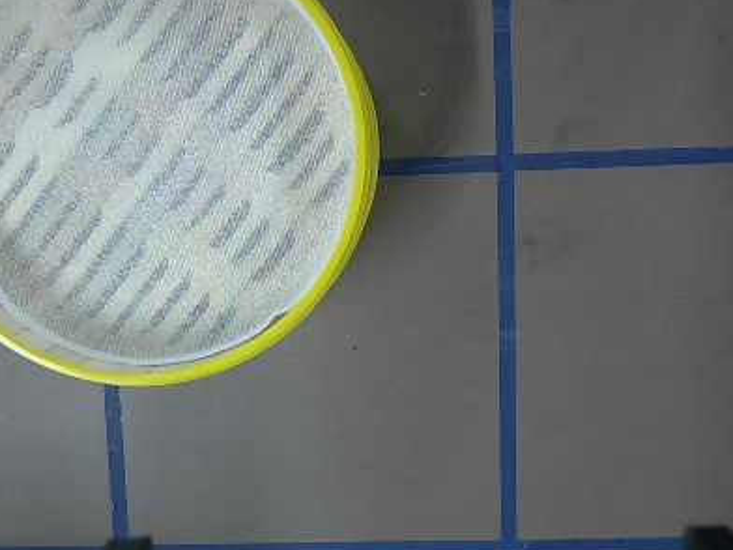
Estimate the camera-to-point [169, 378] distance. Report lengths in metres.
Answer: 0.409 m.
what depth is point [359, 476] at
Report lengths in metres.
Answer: 0.544 m.
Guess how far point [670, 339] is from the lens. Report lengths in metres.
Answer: 0.521 m.
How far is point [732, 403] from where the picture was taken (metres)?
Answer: 0.526 m.
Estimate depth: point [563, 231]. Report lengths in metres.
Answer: 0.511 m.
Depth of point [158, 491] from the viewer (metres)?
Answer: 0.551 m.
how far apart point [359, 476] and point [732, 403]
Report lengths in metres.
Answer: 0.229 m.
